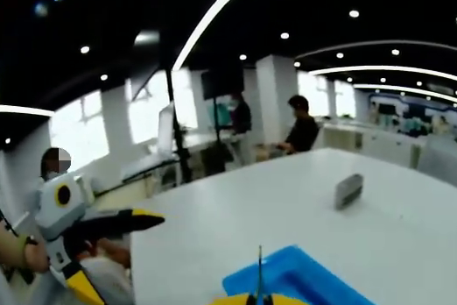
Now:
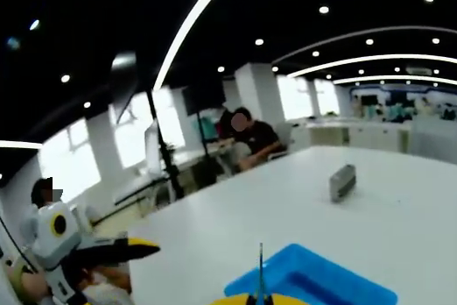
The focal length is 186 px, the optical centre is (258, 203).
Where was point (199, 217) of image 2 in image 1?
[204, 205]
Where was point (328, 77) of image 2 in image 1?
[349, 80]
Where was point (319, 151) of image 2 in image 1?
[330, 154]
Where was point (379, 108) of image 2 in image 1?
[396, 118]
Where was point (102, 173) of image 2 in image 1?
[112, 146]
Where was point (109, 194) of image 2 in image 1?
[118, 169]
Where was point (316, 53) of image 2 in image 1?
[340, 55]
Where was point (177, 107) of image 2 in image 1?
[194, 89]
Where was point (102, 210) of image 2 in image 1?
[108, 183]
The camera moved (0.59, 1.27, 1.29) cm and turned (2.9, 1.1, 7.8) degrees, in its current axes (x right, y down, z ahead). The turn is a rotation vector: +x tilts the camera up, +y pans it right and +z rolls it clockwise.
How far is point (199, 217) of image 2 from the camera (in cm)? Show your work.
In image 1: (204, 205)
Lens distortion: small
With the camera's turn undone = (204, 205) rotated by (-2.9, -1.1, -7.8) degrees = (201, 222)
Shift in y = 222 - 217 = 5 px, too small to triangulate
Depth by eye: about 52.8 cm
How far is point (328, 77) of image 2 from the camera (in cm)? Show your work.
In image 1: (349, 80)
Lens distortion: too large to triangulate
Depth by eye: about 493.5 cm
